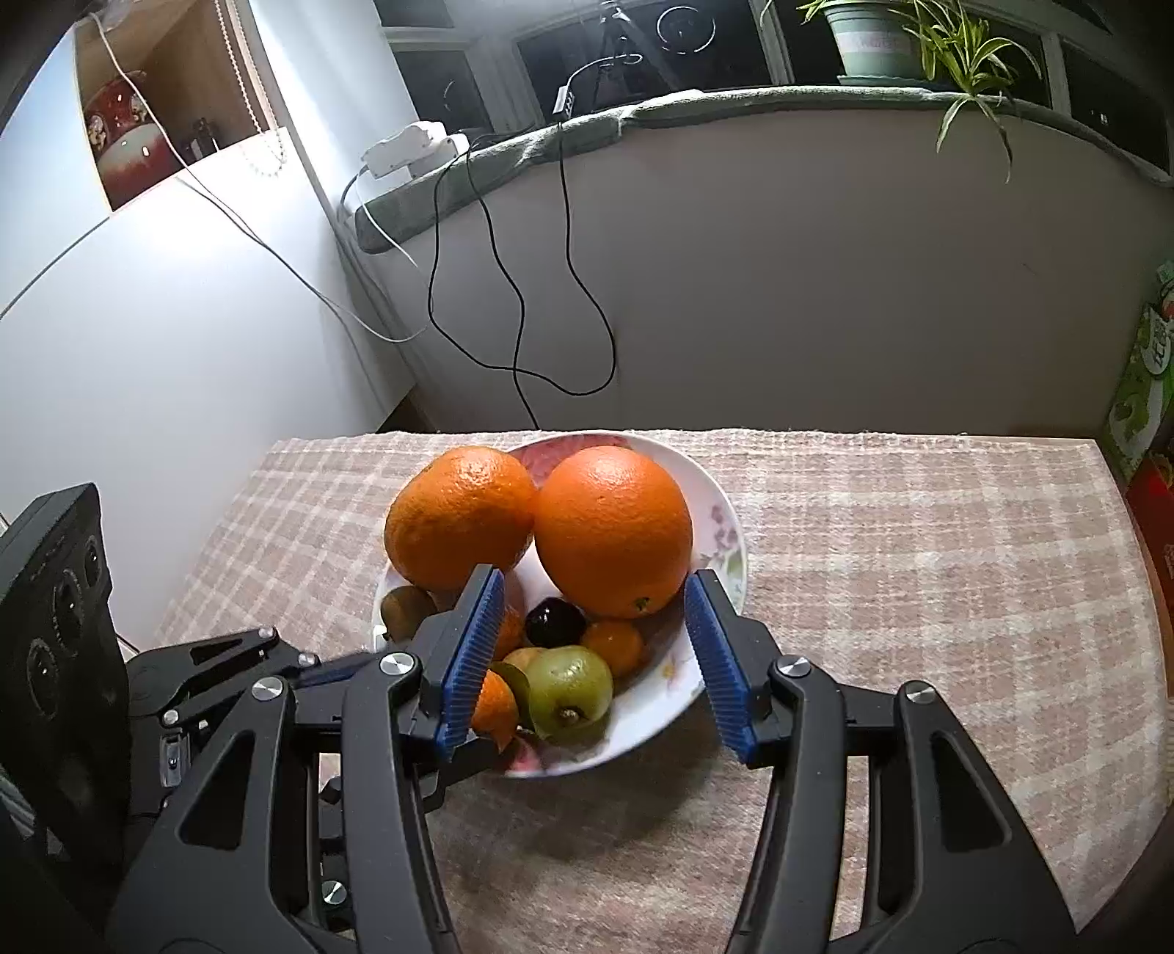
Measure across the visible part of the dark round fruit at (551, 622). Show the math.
True size ≈ 2.6 cm
Opposite edges: (524, 622), (585, 622)
Size in pixels = 585 − 524 = 61 px
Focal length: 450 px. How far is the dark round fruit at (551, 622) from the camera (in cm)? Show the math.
Depth = focal length × true size / size in pixels = 450 × 2.6 / 61 = 19.2 cm
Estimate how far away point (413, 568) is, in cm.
17.7
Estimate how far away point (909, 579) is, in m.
0.163
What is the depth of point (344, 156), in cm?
51.9
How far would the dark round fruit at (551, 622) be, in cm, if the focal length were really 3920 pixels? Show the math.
Depth = focal length × true size / size in pixels = 3920 × 2.6 / 61 = 167.1 cm
